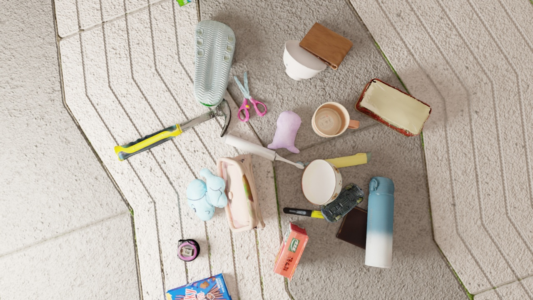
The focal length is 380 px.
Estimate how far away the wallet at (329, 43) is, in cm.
97.0
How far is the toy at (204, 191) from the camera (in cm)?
96.1
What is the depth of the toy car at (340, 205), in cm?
97.7
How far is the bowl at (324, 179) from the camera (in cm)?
96.1
